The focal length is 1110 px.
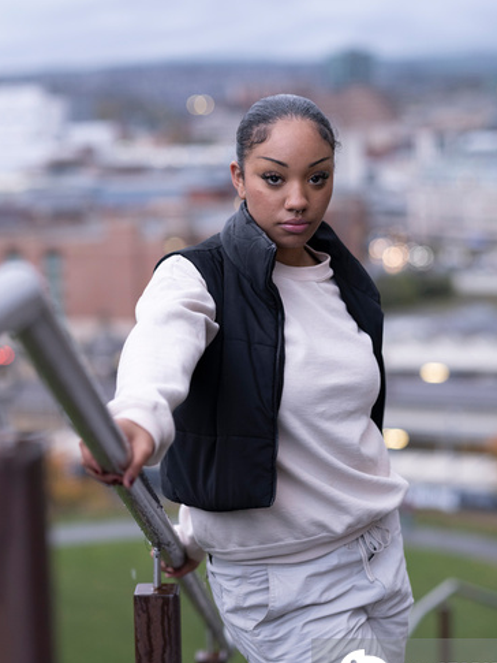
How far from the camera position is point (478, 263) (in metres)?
58.7

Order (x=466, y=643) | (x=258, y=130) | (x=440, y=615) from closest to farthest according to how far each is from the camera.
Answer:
(x=258, y=130)
(x=466, y=643)
(x=440, y=615)

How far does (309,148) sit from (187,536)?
0.49 metres

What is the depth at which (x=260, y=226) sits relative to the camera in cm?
128

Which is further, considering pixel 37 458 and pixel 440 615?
pixel 440 615

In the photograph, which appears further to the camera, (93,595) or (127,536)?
(127,536)

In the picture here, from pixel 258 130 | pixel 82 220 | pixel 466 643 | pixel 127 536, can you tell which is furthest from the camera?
pixel 82 220

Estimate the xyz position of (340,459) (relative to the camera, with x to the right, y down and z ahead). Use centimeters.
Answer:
(11, 15, 127)

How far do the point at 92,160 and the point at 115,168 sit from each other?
2.63 metres

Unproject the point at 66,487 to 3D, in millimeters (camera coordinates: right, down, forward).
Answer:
(-4877, 4164, 29500)

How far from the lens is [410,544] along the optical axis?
21.5m

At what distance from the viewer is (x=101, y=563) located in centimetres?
2094

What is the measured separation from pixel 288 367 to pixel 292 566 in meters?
0.23

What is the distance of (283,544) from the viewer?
1.24 m

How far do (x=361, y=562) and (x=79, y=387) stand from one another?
0.64 meters

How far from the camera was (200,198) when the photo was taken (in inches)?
2126

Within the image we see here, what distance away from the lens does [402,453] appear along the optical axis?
35.8m

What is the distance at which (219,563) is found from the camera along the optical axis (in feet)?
4.27

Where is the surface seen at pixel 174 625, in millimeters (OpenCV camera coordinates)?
(-84, 331, 1249)

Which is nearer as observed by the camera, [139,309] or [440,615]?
[139,309]

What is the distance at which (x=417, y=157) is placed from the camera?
63.2 meters

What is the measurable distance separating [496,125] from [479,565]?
4752cm

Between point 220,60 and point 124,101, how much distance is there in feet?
25.0
